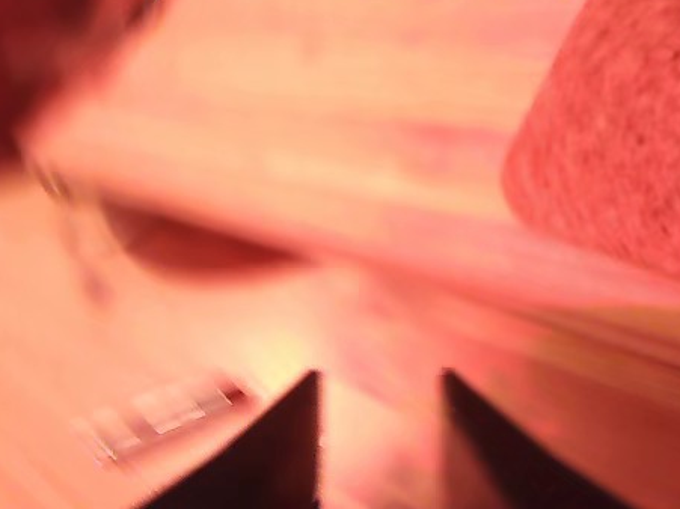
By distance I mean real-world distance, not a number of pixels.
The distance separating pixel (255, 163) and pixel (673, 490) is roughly 21.1 cm.
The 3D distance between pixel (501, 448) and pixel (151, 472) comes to 38.3 cm.
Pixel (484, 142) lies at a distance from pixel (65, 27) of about 31.7 cm.
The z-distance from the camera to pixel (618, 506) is 8.4 cm.
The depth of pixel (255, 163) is 27.8 cm.
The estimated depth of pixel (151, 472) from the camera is 43.7 cm.
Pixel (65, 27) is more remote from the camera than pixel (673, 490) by 15.5 cm.
